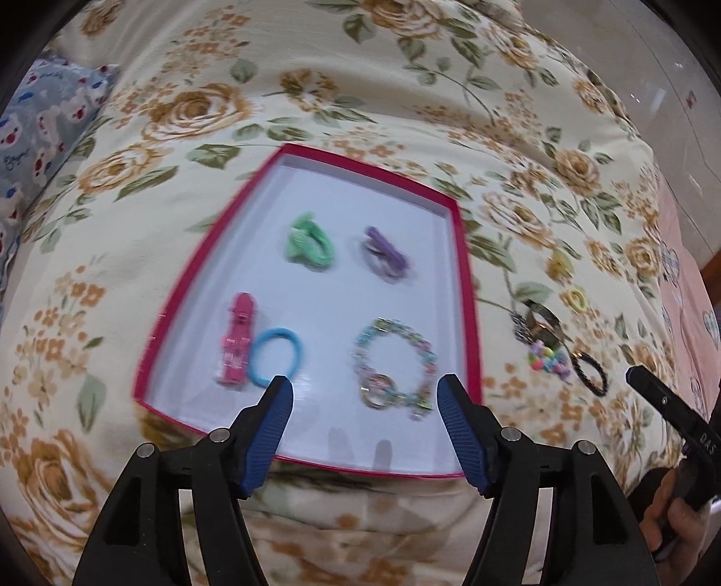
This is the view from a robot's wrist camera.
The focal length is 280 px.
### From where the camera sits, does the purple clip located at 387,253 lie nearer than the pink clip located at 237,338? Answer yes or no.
No

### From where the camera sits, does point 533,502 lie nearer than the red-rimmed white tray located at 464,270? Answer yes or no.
Yes

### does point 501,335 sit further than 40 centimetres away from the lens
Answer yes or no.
No

